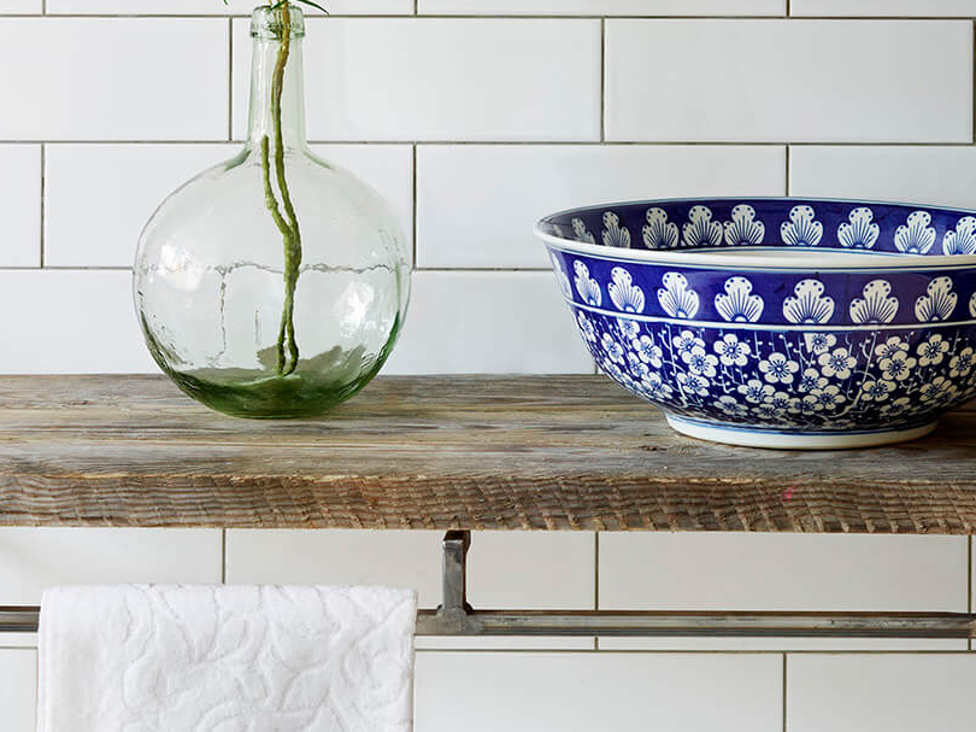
From the look of it, the glass vase at pixel [271, 263] is 1.7 m from the camera.
Looking through the camera, the blue and white ceramic bowl is about 1.6 m away.
Seen from the camera, the spot at pixel [10, 132] lies at a depth of 2.0 m.
The spot at pixel [172, 262] sits 1.7 m from the camera.
The vector from the blue and white ceramic bowl at pixel [801, 310] to the glass vase at pixel [271, 263] has a length of 0.4 m.
